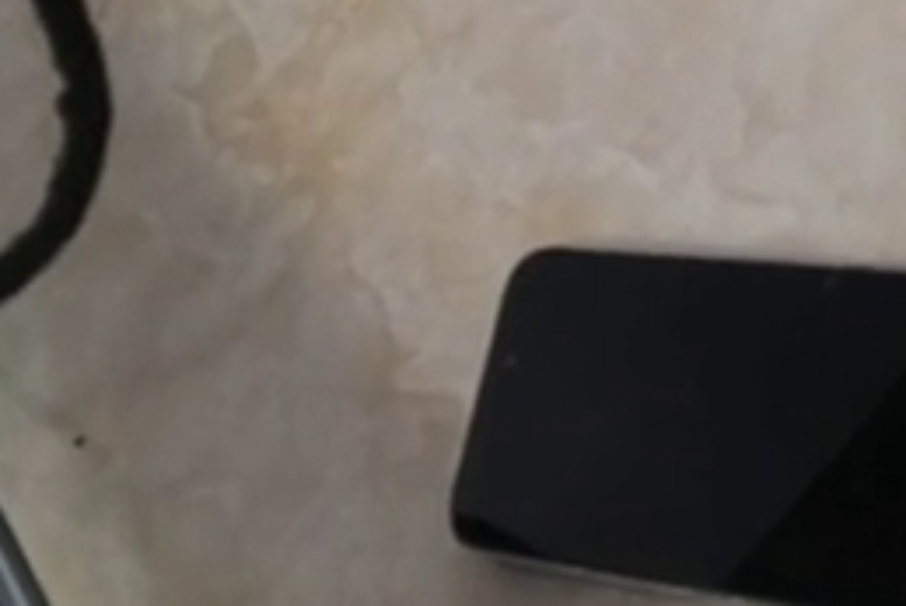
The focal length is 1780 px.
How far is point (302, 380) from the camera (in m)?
0.443
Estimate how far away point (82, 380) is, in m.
0.491
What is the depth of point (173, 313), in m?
0.480
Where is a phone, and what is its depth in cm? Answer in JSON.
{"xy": [886, 446], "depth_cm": 33.7}
